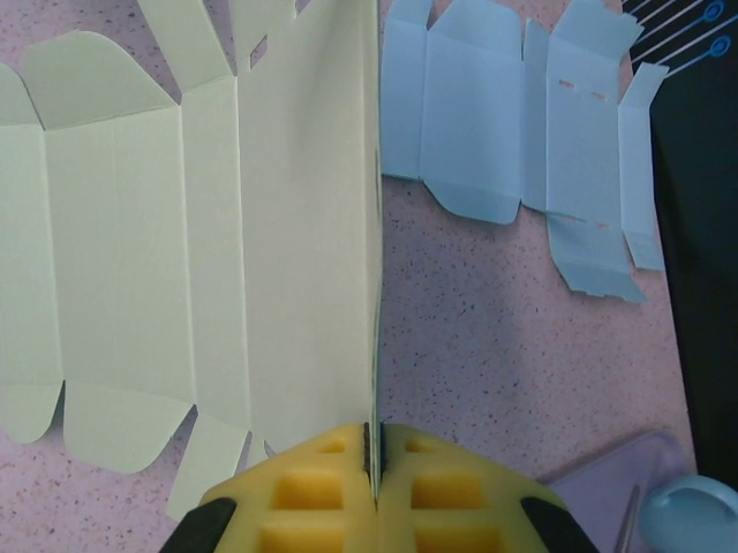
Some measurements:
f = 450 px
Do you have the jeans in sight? no
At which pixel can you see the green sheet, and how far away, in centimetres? column 232, row 230, 18.2 cm
